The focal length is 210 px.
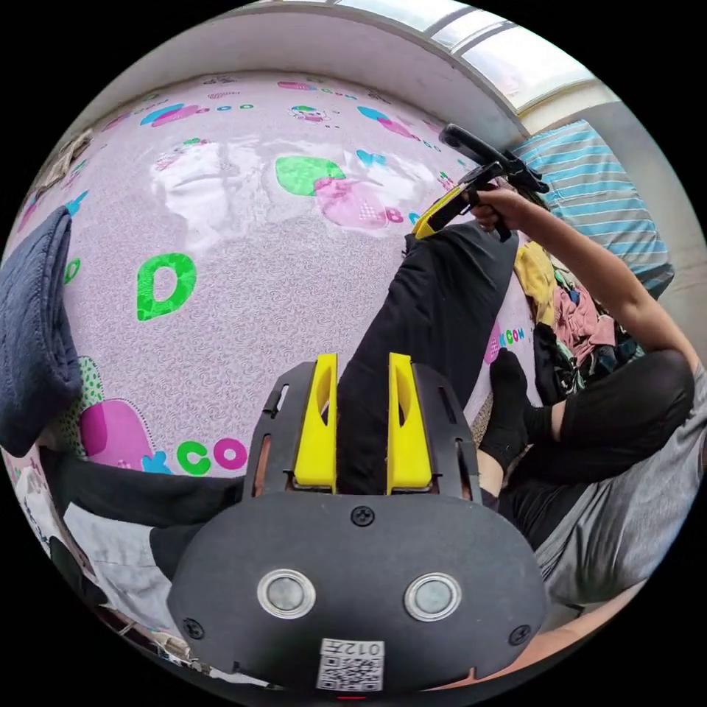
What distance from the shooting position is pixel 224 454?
0.642 feet

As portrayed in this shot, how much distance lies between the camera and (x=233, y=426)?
0.670 feet

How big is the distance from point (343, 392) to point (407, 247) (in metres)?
0.283

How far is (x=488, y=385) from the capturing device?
1.369 ft

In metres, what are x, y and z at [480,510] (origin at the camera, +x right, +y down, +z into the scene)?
(0.036, 0.045, 0.045)

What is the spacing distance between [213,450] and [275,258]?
253mm

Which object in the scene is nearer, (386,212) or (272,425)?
(272,425)

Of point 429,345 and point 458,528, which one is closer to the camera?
point 458,528

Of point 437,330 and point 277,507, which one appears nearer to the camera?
point 277,507

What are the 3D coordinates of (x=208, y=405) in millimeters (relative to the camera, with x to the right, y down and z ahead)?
(-169, 52, 196)

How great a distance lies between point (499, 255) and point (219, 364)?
622mm

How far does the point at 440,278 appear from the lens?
34.1 cm

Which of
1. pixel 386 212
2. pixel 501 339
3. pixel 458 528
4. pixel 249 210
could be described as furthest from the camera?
pixel 501 339

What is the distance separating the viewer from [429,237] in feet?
1.085

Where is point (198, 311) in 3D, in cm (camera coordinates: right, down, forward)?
(-18.9, -5.7, 20.0)

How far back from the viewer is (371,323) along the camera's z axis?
0.281 m

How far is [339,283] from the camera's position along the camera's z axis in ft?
0.934

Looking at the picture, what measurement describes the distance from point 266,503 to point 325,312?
247 mm

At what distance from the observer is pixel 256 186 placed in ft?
0.789

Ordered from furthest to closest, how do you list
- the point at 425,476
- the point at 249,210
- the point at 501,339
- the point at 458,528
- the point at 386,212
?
the point at 501,339 → the point at 386,212 → the point at 249,210 → the point at 425,476 → the point at 458,528

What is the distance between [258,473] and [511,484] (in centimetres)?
59.8

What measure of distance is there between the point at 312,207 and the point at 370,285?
163 millimetres

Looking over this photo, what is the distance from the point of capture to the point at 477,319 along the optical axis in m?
0.385
